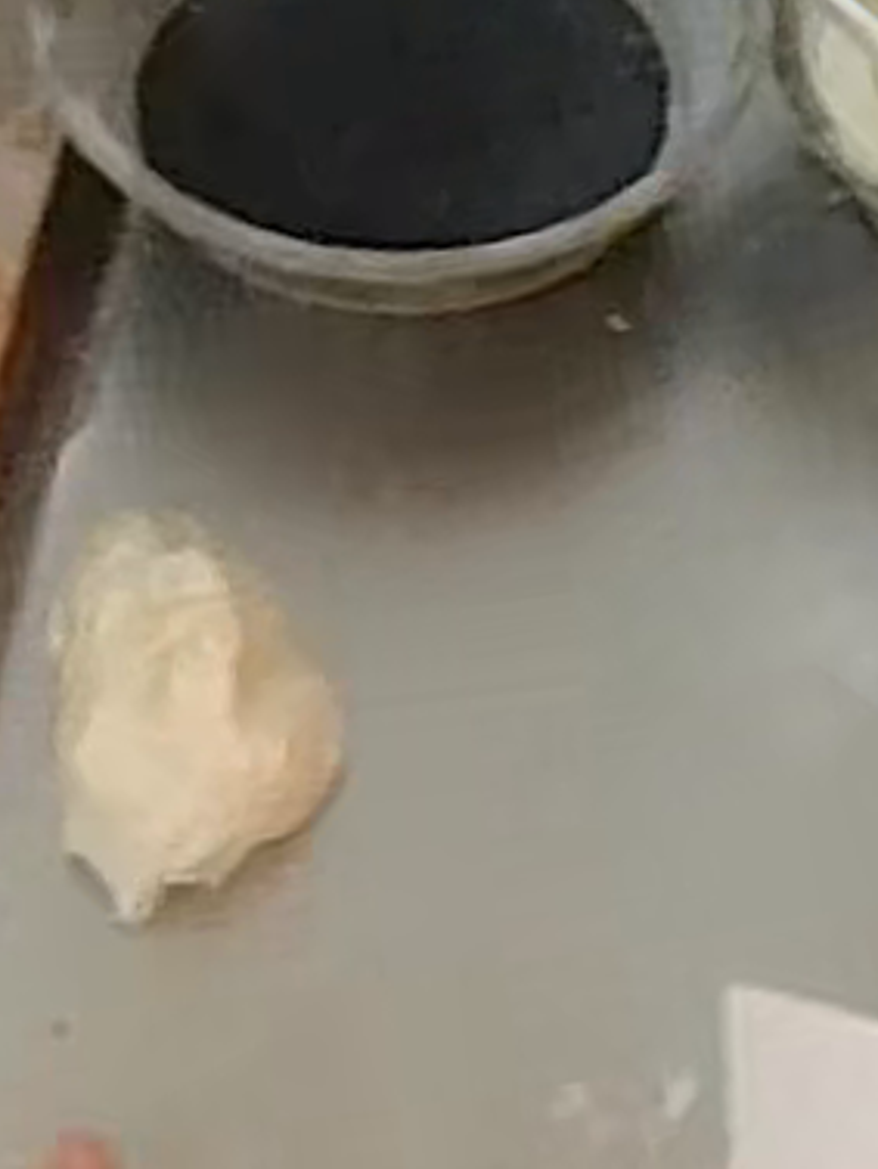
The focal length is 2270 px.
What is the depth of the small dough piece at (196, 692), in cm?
56.1
